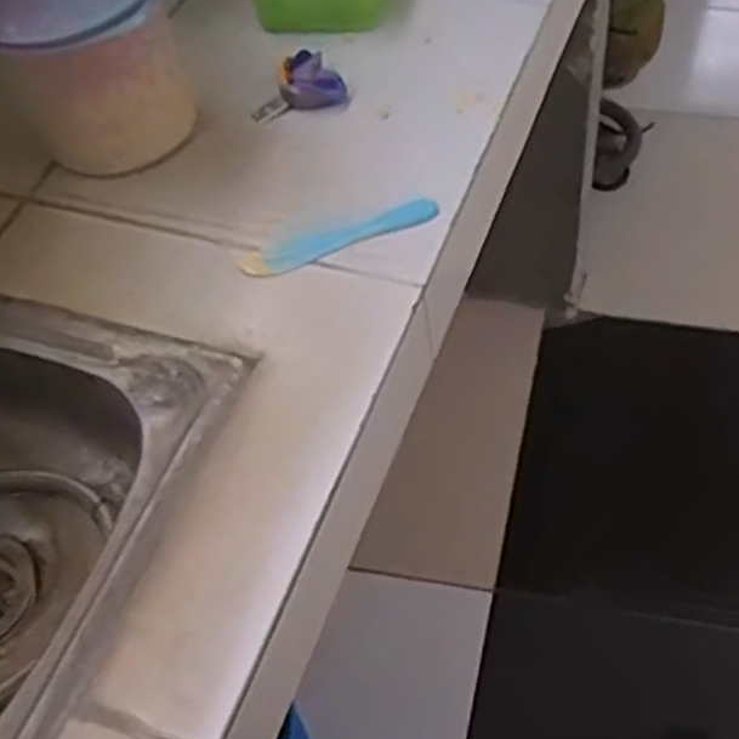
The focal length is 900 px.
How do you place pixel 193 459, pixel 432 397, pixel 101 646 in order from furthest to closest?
pixel 432 397
pixel 193 459
pixel 101 646

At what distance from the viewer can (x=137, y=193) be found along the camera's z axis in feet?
2.871

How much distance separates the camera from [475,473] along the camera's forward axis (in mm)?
1603

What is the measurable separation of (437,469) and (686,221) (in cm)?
86.0

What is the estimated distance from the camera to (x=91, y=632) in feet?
2.054

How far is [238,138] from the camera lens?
894 mm

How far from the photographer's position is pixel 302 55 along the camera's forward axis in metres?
0.925

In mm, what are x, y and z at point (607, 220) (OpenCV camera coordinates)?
(521, -326, 1944)

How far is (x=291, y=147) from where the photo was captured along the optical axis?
2.881 feet

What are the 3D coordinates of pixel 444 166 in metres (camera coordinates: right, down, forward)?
(0.070, -0.186, 0.837)

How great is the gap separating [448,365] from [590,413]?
301 mm

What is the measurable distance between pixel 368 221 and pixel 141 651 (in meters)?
0.405

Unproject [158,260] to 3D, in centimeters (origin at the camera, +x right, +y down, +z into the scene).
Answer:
(-18.3, -9.4, 81.8)

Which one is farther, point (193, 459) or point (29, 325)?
point (29, 325)

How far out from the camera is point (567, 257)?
164.1cm

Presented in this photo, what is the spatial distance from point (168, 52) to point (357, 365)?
0.340 metres

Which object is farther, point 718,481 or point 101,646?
point 718,481

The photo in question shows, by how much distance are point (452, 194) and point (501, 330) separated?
36.05 inches

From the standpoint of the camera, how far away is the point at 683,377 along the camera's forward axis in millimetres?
1689

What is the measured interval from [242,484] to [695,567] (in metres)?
1.307

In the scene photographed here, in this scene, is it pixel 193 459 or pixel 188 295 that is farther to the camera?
pixel 188 295

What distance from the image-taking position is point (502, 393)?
167.7cm

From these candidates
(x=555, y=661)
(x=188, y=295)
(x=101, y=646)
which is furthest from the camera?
(x=555, y=661)
